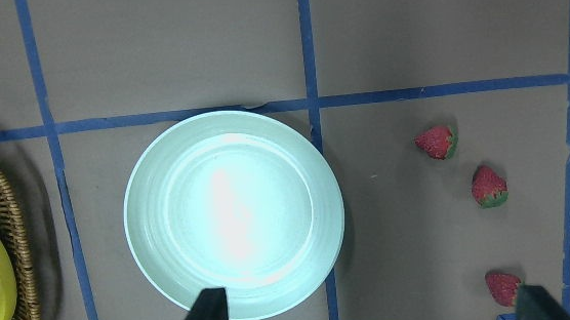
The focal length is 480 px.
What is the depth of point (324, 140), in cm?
44.5
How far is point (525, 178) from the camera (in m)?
0.46
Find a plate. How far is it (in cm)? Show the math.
Pixel: (233, 215)
Edges: (127, 186), (341, 243)
Size in pixels = √((341 - 127)² + (243 - 186)²) = 221 px
Real size ≈ 19.9 cm
Depth = focal length × real size / size in pixels = 480 × 19.9 / 221 = 43.2 cm
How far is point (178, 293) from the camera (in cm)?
45.4
